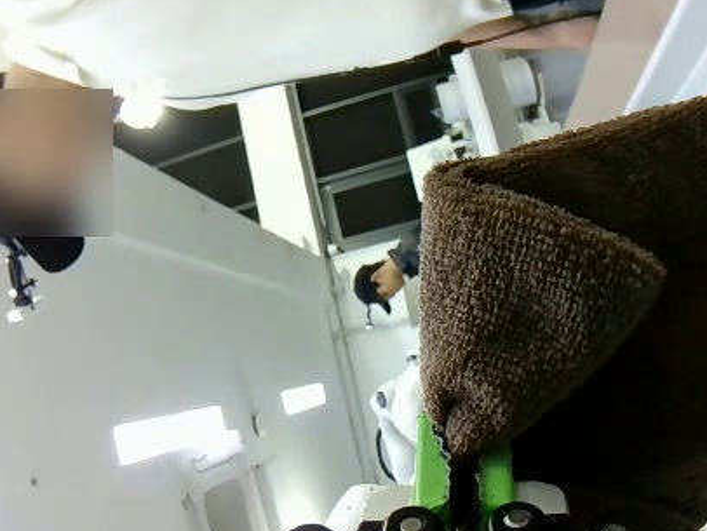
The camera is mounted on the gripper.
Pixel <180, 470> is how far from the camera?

2.85m, roughly.

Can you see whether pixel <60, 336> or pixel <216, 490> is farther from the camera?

Pixel <216, 490>.

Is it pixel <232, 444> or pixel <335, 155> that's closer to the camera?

Pixel <232, 444>.

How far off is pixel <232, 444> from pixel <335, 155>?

Looks like 3.36m.

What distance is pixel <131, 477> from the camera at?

Pixel <131, 477> sits about 2.50m away.

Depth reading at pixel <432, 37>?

I'd estimate 0.68m.

